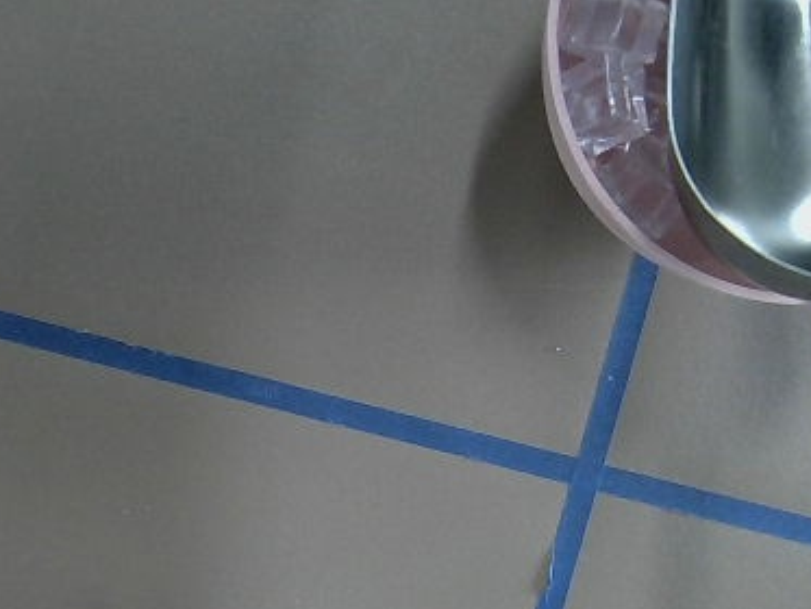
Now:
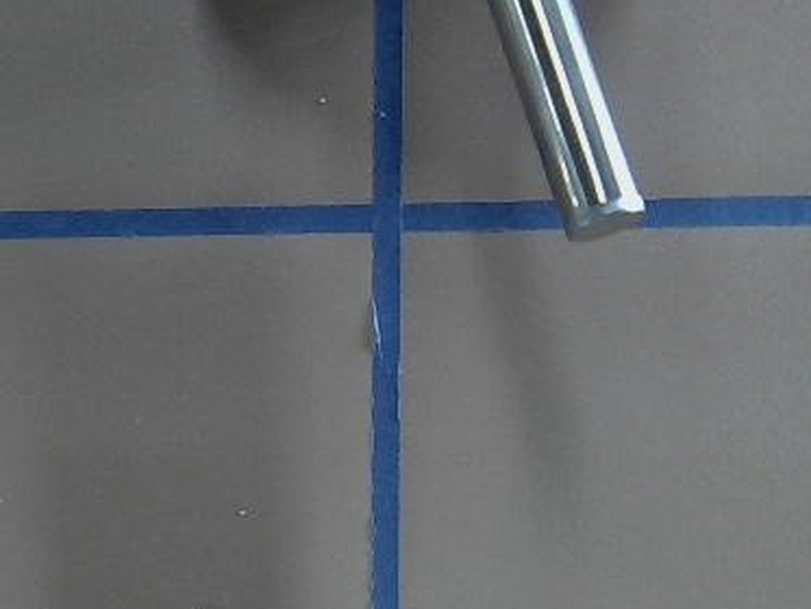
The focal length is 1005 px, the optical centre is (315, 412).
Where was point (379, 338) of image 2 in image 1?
[550, 584]
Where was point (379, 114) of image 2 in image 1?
[606, 375]
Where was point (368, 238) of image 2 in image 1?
[564, 488]
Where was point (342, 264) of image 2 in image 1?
[533, 505]
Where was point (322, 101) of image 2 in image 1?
[556, 348]
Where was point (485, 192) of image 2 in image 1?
[683, 475]
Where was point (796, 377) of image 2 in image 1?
out of view
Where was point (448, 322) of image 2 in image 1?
[617, 586]
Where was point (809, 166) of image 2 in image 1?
out of view
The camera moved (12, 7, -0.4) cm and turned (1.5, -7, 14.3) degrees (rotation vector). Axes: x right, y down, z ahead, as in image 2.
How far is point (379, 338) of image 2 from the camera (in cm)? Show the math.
Match in image 1: (550, 584)
Lens distortion: small
Corrected for the turn = (550, 584) rotated by (-1.5, 7, -14.3) degrees = (725, 536)
Parallax in x = 725 - 379 = 346 px
Pixels from centre = 725 - 315 = 410 px
Depth = (focal length * move right - pixels from centre * move ahead) / parallax = (1005 * 12 - 410 * (-0.4)) / 346 = (12060 - (-164)) / 346 = 12224 / 346 = 35.3 cm
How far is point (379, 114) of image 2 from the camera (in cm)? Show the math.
Match in image 1: (606, 375)
Lens distortion: small
Corrected for the turn = (606, 375) rotated by (-1.5, 7, -14.3) degrees = (727, 311)
Parallax in x = 727 - 379 = 348 px
Pixels from centre = 727 - 315 = 412 px
Depth = (focal length * move right - pixels from centre * move ahead) / parallax = (1005 * 12 - 412 * (-0.4)) / 348 = (12060 - (-164.8)) / 348 = 12224.8 / 348 = 35.1 cm
